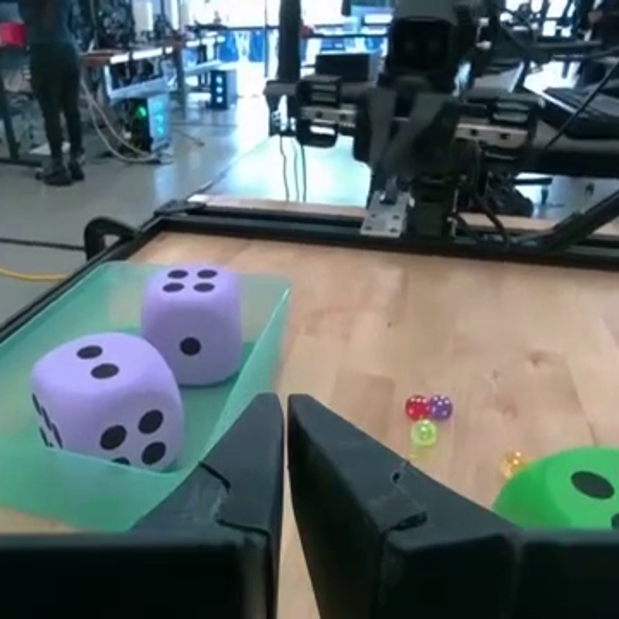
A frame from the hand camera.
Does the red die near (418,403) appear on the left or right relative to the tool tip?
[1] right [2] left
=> [1]
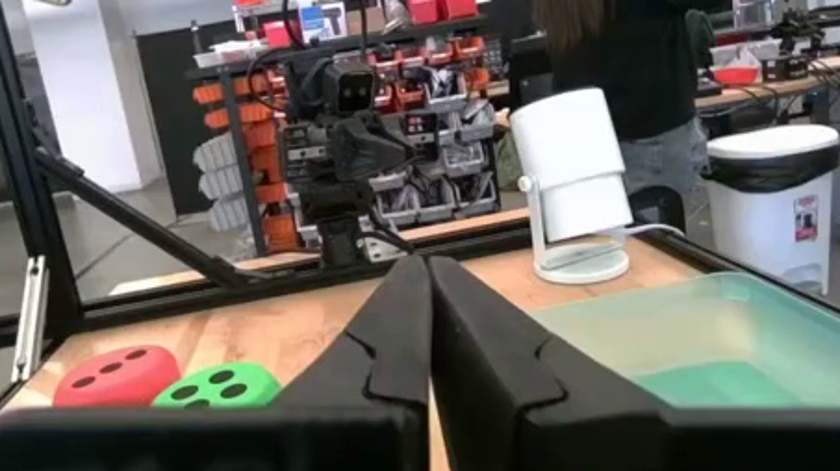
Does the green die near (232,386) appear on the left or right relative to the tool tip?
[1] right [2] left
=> [2]
